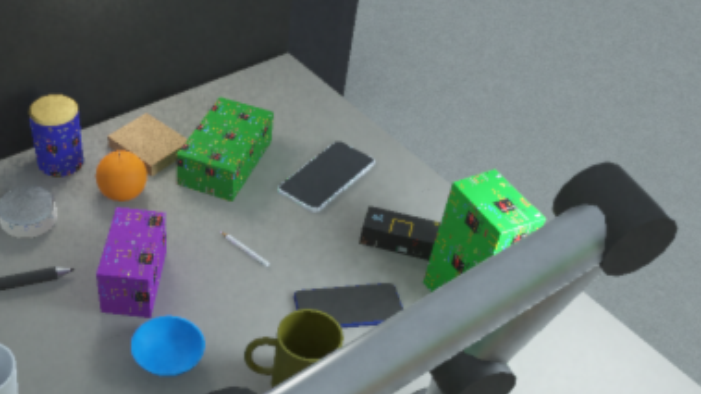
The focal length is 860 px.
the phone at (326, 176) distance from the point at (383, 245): 0.16 m
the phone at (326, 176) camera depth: 1.36 m
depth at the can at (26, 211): 1.19 m
